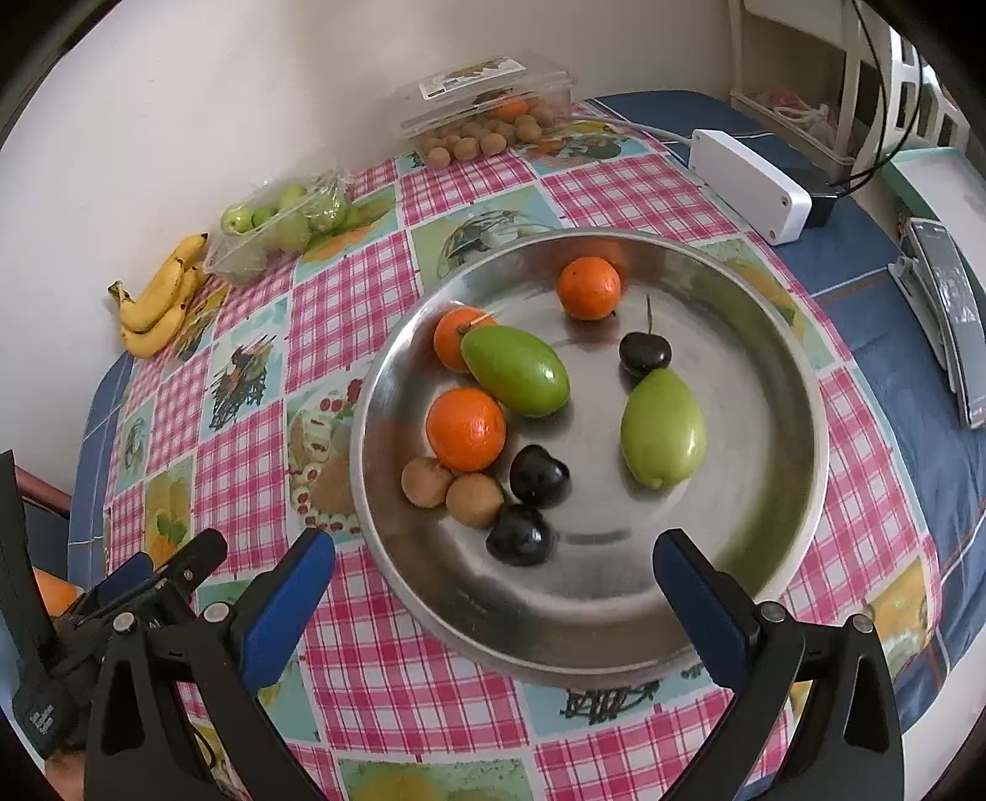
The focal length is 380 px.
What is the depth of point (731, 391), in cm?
17.1
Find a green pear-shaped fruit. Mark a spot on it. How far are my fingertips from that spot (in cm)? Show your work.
Where the fingertips would meet: at (494, 527), depth ≈ 12.9 cm
Green pear-shaped fruit: at (522, 371), depth ≈ 16.9 cm
Ahead = object depth − fingertip depth = 16.9 − 12.9 = 4.0 cm
Right of the fingertips ≈ 1.3 cm
Down from the fingertips ≈ -6.0 cm
Total distance = √(ahead² + right² + down²) = √(4.0² + 1.3² + (-6.0)²) = 7.3 cm
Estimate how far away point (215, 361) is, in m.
0.312
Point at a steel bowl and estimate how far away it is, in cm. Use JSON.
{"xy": [586, 618], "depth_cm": 15.0}
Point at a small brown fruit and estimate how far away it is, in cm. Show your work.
Position in the image: (474, 499)
Edge pixels: (449, 487), (497, 511)
Apparent span = √((497 − 449)² + (511 − 487)²) = 54 px
True span ≈ 2.5 cm
Distance from the camera = focal length × true span ÷ apparent span = 380 × 2.5 ÷ 54 = 17.6 cm
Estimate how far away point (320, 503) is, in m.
0.214
